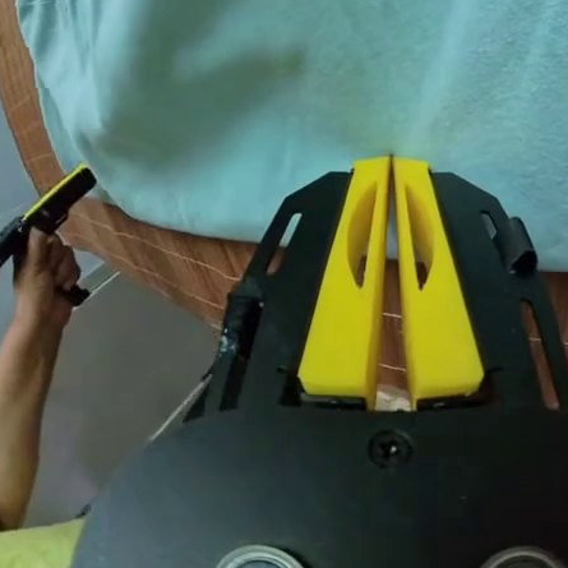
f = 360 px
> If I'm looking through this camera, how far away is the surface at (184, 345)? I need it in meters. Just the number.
1.982
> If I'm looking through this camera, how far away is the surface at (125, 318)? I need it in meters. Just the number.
1.800
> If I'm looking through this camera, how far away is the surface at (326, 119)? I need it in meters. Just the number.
0.156
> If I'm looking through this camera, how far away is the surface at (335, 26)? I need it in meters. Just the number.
0.121
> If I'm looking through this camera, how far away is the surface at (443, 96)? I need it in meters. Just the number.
0.111
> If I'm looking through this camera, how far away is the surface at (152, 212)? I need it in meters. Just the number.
0.318
